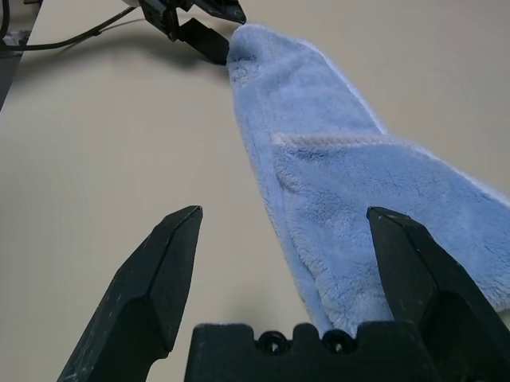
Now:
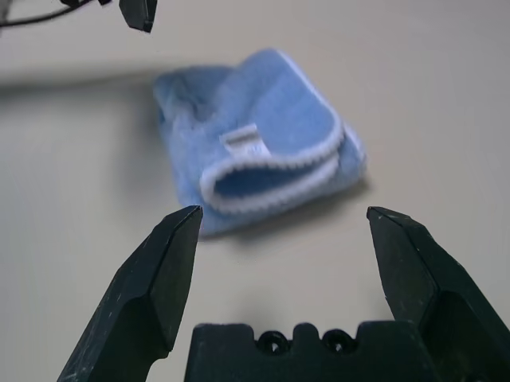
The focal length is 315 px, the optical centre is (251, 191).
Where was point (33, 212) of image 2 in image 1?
[82, 184]
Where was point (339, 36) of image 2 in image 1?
[373, 31]
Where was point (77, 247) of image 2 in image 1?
[123, 217]
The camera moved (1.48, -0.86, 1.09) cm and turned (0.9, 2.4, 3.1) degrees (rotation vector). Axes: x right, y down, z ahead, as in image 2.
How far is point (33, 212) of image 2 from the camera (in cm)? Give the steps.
Match in image 1: (82, 184)
Lens distortion: small
Corrected for the turn = (82, 184) rotated by (-0.9, -2.4, -3.1) degrees = (65, 199)
Shift in x = 65 - 33 = 32 px
Pixels from centre = 65 - 251 = -186 px
Depth = (focal length * move right - pixels from centre * move ahead) / shift = (315 * 1.48 - (-186) * 1.09) / 32 = (466.2 - (-202.74)) / 32 = 668.94 / 32 = 20.9 cm
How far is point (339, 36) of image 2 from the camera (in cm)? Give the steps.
Match in image 1: (373, 31)
Lens distortion: small
Corrected for the turn = (373, 31) rotated by (-0.9, -2.4, -3.1) degrees = (349, 34)
Shift in x = 349 - 339 = 10 px
Pixels from centre = 349 - 251 = 98 px
Depth = (focal length * move right - pixels from centre * move ahead) / shift = (315 * 1.48 - 98 * 1.09) / 10 = (466.2 - 106.82) / 10 = 359.38 / 10 = 35.9 cm
